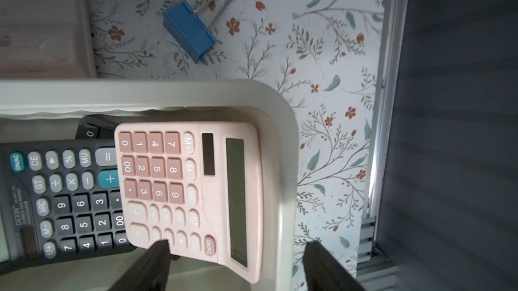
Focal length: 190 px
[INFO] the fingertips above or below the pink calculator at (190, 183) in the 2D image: Below.
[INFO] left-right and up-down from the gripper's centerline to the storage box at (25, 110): 9.6cm left, 6.1cm up.
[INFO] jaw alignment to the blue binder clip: 6.1cm left, 9.9cm up.
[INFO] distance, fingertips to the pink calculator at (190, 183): 8.8cm.
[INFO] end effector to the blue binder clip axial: 17.1cm.
